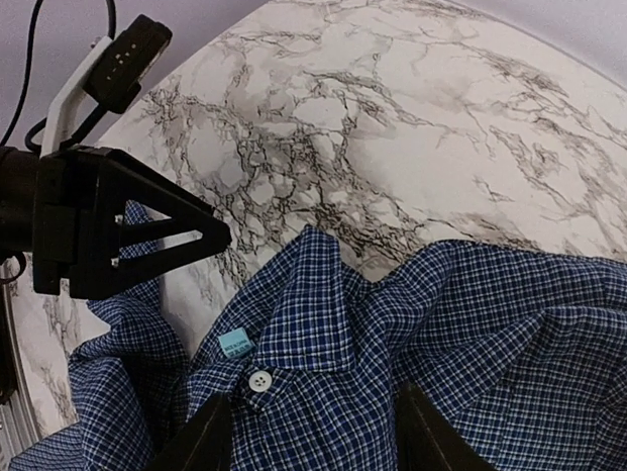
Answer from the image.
Depth estimate for the surface at x=387, y=263, please.
[A] 9.6 cm
[B] 24.3 cm
[C] 15.3 cm
[B]
How far is the surface at x=275, y=183 from me, looking through this camera?
[A] 29.8 cm
[B] 53.5 cm
[A]
what depth is the surface at x=86, y=290 at
[A] 13.9 cm
[B] 8.0 cm
[A]
If you measured straight from the surface at x=275, y=183 to the surface at x=581, y=164 with a ruler, what would you get?
[A] 26.6 cm
[B] 42.0 cm
[A]
What is the depth value of the surface at x=284, y=455?
[A] 13.4 cm
[B] 27.8 cm
[A]
Estimate the distance between the camera and the surface at x=542, y=377.
[A] 17.6 cm
[B] 35.6 cm
[C] 72.2 cm
[A]
So how far away from us is the surface at x=581, y=164 in this picture?
[A] 10.3 cm
[B] 2.1 cm
[C] 4.7 cm
[D] 22.7 cm
[D]
